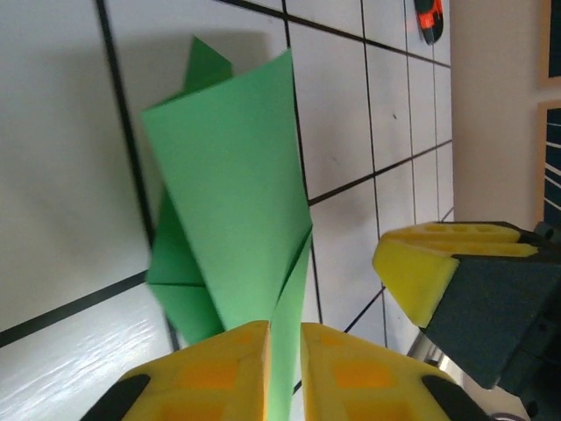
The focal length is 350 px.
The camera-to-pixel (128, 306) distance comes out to 11.6 centimeters.
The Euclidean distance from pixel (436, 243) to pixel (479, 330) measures 3.9 centimeters.
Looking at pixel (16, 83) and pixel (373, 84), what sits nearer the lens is pixel (16, 83).
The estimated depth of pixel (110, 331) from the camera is 11.2 centimeters.
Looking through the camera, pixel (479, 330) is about 13.6 centimeters away.
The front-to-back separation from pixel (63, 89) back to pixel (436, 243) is 5.6 centimeters.
